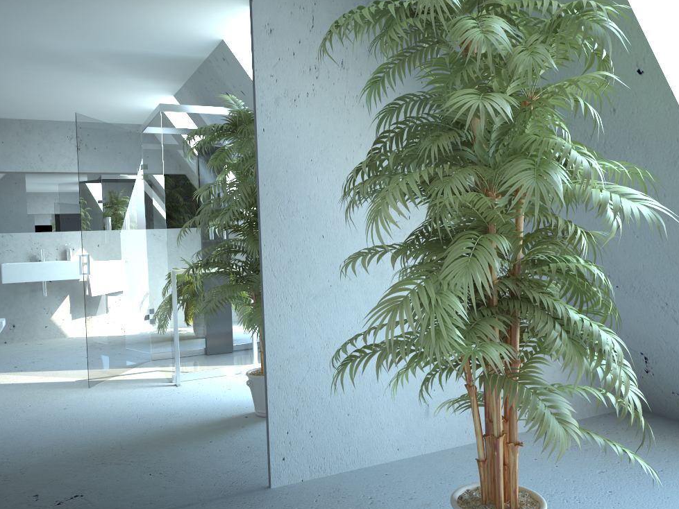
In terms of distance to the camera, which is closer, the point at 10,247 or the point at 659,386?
the point at 10,247

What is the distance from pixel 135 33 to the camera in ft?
7.89

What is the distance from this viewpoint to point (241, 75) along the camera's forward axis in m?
2.59

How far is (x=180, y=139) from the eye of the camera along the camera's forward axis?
2486mm

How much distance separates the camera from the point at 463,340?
1.61 meters

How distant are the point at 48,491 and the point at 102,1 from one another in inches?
73.1

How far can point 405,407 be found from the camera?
2947 millimetres

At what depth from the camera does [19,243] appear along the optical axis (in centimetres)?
224

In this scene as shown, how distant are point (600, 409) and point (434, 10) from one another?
8.74 ft

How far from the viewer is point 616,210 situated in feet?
4.68

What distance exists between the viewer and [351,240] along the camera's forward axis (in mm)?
2810

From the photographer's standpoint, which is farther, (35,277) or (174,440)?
(174,440)

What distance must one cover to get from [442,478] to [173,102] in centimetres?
196

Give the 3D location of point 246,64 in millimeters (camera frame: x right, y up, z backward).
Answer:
(-395, 805, -2600)

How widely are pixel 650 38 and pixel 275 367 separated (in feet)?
6.18

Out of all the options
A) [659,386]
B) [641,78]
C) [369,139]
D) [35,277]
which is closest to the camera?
[641,78]

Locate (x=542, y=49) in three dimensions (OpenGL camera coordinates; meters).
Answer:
(0.48, 0.49, -1.45)

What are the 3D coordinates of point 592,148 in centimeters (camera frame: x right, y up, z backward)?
(103, 43, -250)

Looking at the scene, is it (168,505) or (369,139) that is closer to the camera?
(168,505)

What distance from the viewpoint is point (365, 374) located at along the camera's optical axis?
285cm

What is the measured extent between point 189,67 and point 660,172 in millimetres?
1890

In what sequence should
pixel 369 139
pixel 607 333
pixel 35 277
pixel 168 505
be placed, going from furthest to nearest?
pixel 369 139 > pixel 168 505 > pixel 35 277 > pixel 607 333

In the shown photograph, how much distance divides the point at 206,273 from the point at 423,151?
3.88 ft
